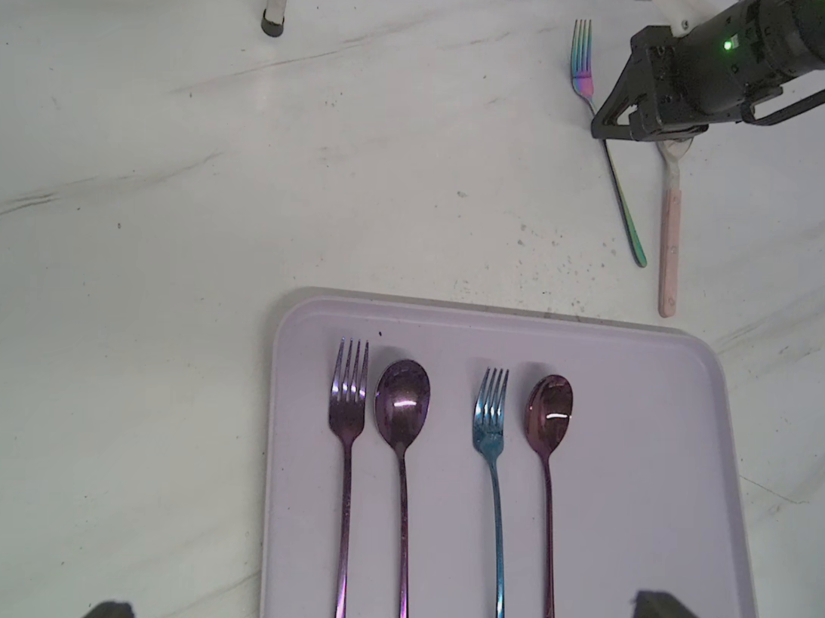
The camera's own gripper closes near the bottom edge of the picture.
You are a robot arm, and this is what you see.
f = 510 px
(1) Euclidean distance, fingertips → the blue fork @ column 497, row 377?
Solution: 293 mm.
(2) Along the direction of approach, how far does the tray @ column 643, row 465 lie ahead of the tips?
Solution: 249 mm.
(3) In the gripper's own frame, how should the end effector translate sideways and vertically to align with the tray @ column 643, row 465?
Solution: Right by 229 mm, then down by 184 mm.
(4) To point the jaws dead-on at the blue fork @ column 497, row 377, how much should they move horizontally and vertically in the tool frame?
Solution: Right by 105 mm, then down by 108 mm.
